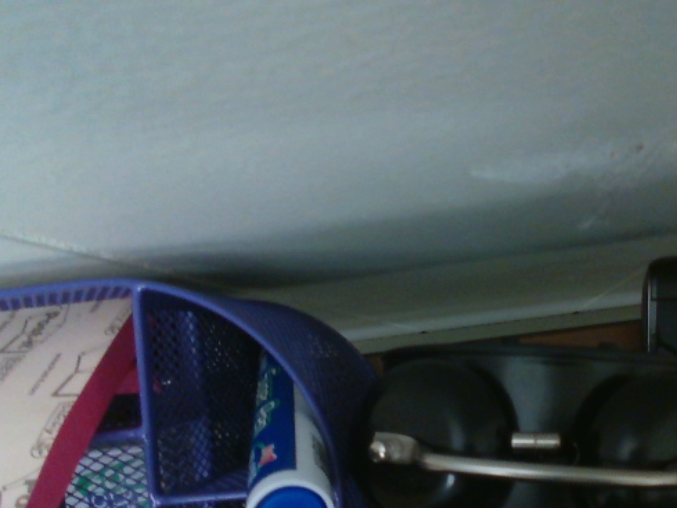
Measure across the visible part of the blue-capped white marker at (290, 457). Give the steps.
Actual span ≈ 1.7 cm
Edges: (250, 453), (326, 461)
Span in pixels = sqrt((326 - 250)^2 + (461 - 453)^2) = 76 px
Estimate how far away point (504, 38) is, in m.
0.10
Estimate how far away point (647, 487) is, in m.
0.16
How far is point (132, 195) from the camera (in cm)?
15.0
